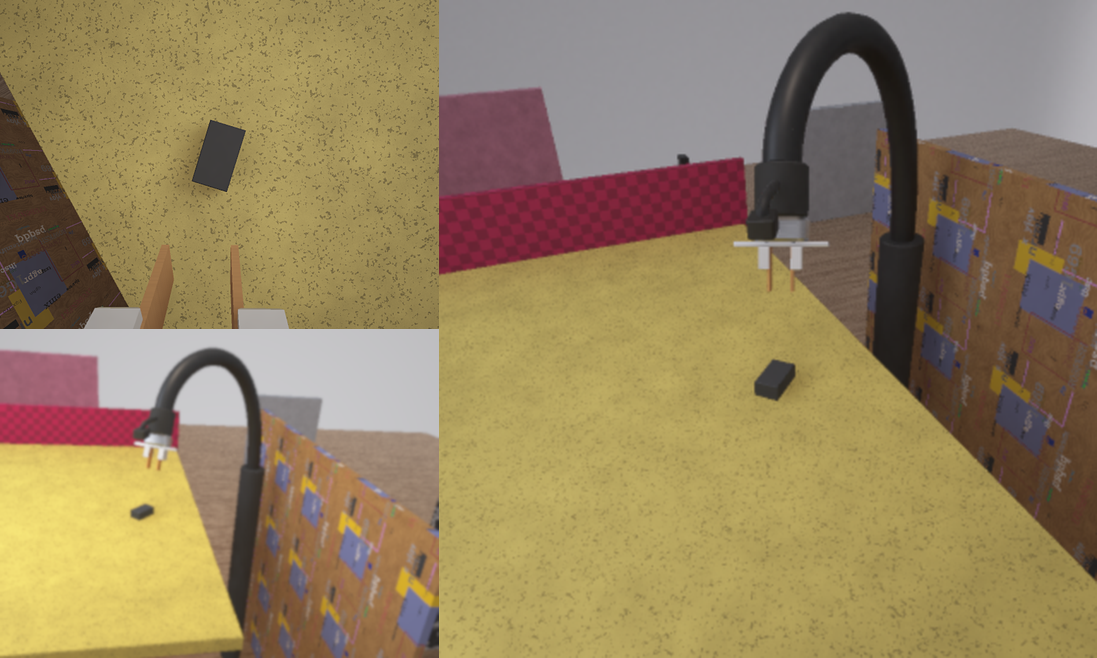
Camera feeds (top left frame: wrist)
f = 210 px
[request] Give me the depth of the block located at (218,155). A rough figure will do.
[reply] Roughly 19 centimeters
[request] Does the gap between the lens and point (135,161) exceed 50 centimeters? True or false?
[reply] False
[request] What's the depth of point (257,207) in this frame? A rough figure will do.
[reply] Roughly 21 centimeters
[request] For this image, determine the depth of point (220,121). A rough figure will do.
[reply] Roughly 21 centimeters
